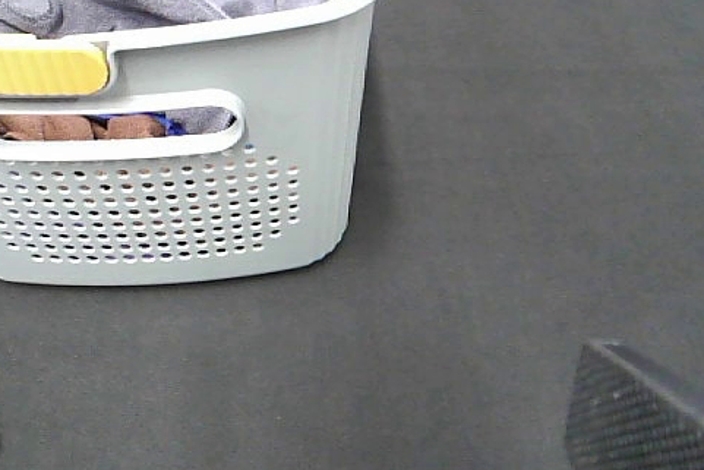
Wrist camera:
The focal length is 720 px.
Query: After mirroring the image left-to-right, is the basket at (152, 204) on the right or left side?
a) right
b) left
Result: a
Query: Which vertical edge of the frame is not the closest one to the basket at (152, 204), left or right?
a) left
b) right
Result: b
Query: To keep the part of the brown cloth at (59, 128) in view, which half of the photo should you cover, the left or right?
a) right
b) left
Result: a
Query: Suppose the image were accidentally flipped left-to-right. On which side of centre would the brown cloth at (59, 128) then be, left or right?
a) right
b) left
Result: a
